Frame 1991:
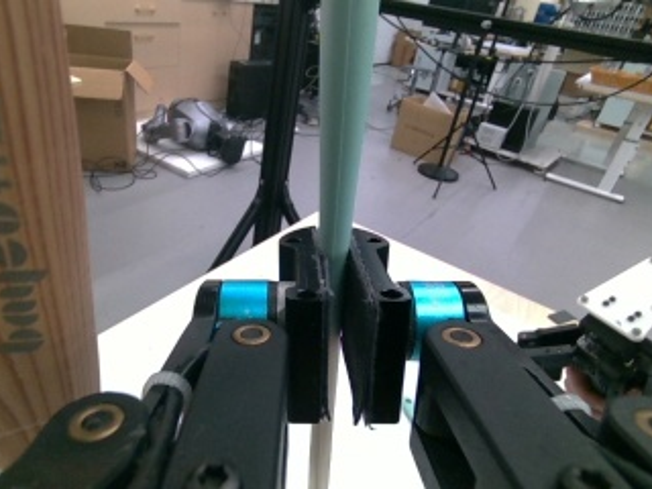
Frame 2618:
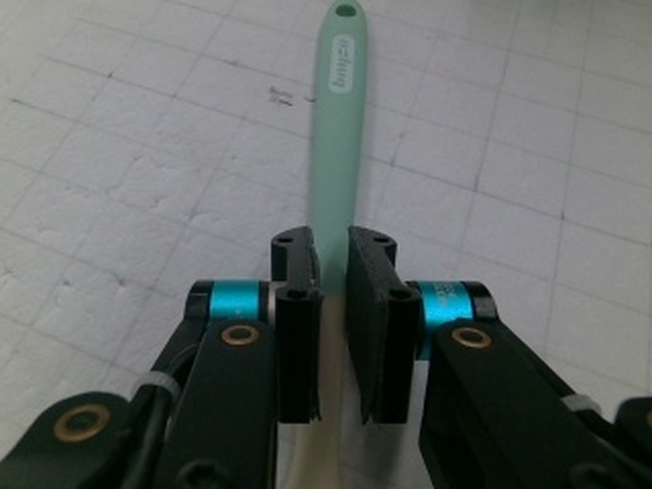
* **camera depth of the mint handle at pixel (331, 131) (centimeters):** 12
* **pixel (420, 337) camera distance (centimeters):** 8
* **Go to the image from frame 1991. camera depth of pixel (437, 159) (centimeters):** 313
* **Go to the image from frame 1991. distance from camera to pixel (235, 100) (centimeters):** 318
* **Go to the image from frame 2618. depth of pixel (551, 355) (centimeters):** 11
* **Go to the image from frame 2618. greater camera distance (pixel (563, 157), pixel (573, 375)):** pixel (563, 157)
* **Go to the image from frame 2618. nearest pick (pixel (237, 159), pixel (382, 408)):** pixel (382, 408)
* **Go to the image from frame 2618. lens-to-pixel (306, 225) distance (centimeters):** 11
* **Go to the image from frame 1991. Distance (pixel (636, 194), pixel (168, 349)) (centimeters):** 381
